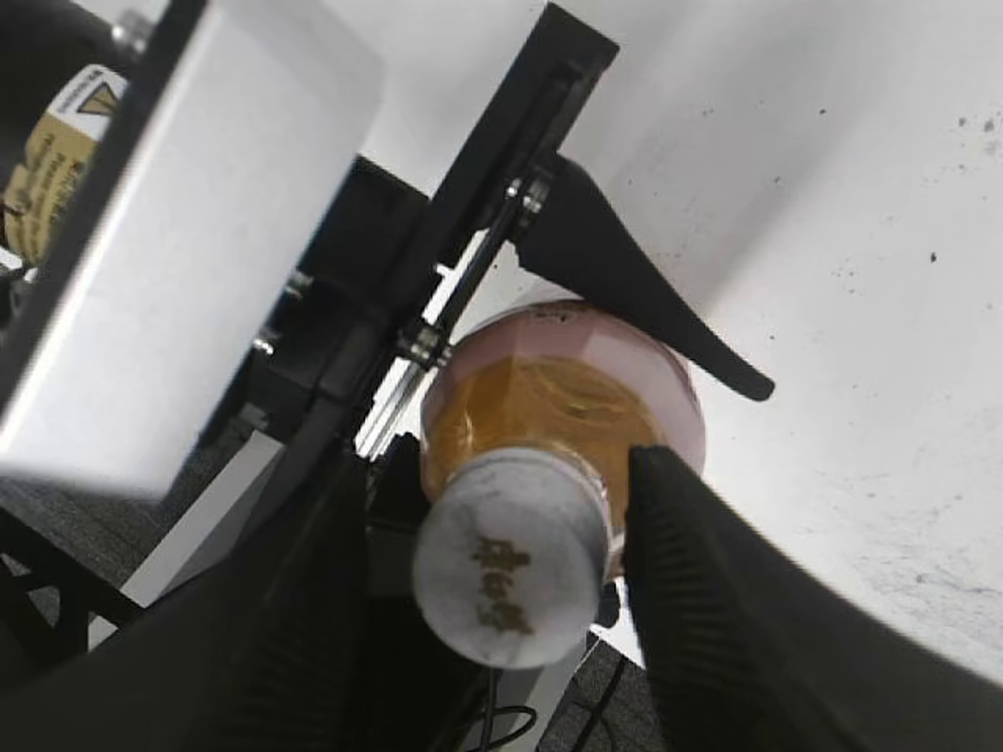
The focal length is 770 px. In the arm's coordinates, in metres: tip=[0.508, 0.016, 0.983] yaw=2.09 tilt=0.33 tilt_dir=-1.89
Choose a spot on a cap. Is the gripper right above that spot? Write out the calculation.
Cap: pixel (510, 572)
Spot straight below the gripper: (497, 507)
Offset right in the picture ≈ 0.003 m
Offset up in the picture ≈ -0.007 m
Picture right, in the arm's axes = (cos(yaw), sin(yaw)) = (cos(2.09), sin(2.09)) = (-0.496, 0.868)
Picture up, in the arm's axes = (-sin(yaw), cos(yaw)) = (-0.868, -0.496)
Move = offset right × picture right + offset up × picture up = 0.003 × (-0.496, 0.868) + (-0.007) × (-0.868, -0.496) = (0.005, 0.006) m
Goal = tip + move = (0.508, 0.016) + (0.005, 0.006) = (0.513, 0.022) m
Length of the move = √(0.005² + 0.006²) = 0.008 m
Lined up (within 0.02 m)? 0.008 < 0.02, so yes
